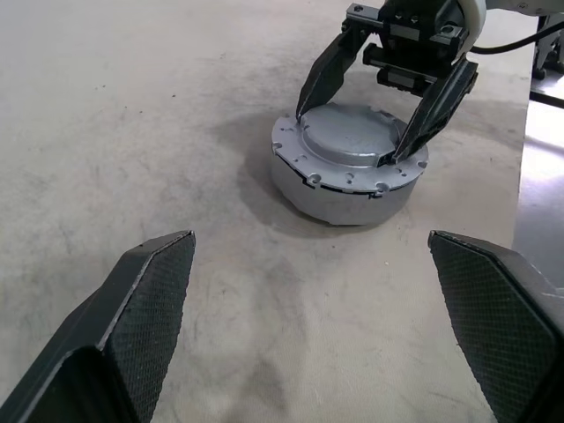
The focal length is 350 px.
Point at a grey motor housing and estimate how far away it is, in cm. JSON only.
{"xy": [328, 154], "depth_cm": 18.8}
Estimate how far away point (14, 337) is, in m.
0.150
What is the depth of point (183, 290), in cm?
9.7
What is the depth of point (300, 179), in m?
0.183
